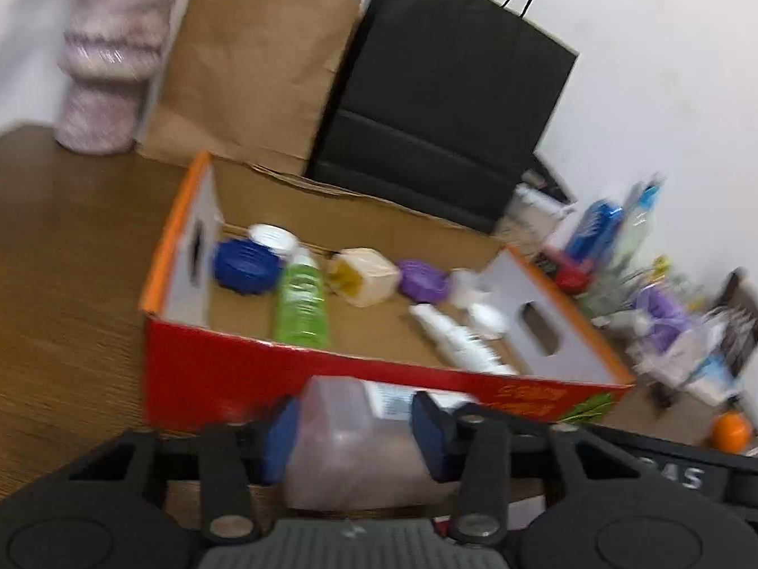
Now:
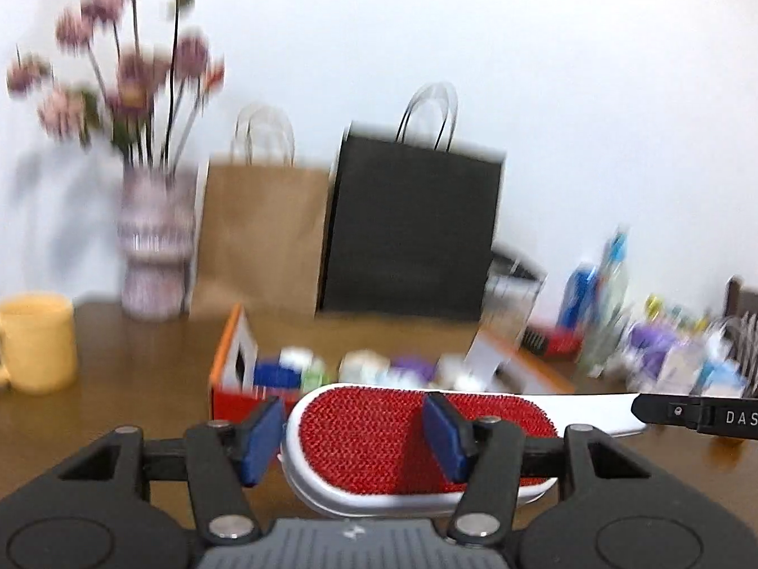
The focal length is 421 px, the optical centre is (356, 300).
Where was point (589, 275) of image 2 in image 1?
[613, 212]
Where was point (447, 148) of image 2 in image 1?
[520, 16]
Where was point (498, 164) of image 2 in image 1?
[572, 56]
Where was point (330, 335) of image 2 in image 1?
[321, 217]
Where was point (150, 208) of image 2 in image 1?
[113, 9]
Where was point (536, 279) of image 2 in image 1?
[567, 203]
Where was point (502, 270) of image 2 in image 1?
[536, 179]
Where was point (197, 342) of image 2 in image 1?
[142, 194]
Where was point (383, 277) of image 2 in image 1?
[399, 148]
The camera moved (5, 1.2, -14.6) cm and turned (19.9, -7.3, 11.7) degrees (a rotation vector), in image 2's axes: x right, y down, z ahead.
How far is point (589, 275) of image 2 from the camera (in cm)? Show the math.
Match in image 1: (613, 212)
Lens distortion: too large to triangulate
Depth by eye ≈ 75.0 cm
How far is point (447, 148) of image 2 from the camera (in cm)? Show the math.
Match in image 1: (520, 16)
Lens distortion: too large to triangulate
Depth by eye ≈ 60.4 cm
